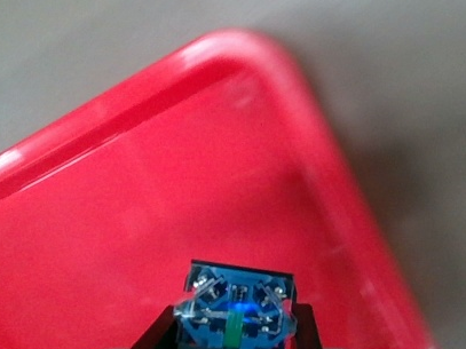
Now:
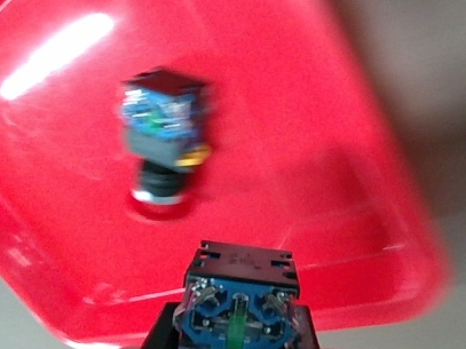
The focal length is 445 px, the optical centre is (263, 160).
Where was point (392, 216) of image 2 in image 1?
[386, 338]
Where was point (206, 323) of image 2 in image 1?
moved
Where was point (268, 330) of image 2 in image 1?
moved
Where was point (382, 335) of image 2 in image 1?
out of view
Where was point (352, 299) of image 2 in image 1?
out of view
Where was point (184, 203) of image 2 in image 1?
hidden
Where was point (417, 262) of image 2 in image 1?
out of view
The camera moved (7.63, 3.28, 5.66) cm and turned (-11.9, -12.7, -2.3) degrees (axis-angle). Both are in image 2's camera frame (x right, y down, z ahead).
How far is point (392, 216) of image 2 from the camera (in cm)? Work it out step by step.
In image 1: (386, 338)
Lens distortion: small
With the camera's turn undone = (386, 338) rotated by (11.9, 12.7, 2.3) degrees = (484, 255)
Parallax in x = 484 - 392 = 92 px
Pixels from centre = 484 - 263 = 221 px
Depth = (focal length × move right - pixels from centre × move ahead) / parallax = (445 × 7.63 - 221 × 5.66) / 92 = (3395.35 - 1250.86) / 92 = 2144.49 / 92 = 23.3 cm
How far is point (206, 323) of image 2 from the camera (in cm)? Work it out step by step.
In image 1: it moved, so can't triangulate
Depth by eye ≈ 12.7 cm
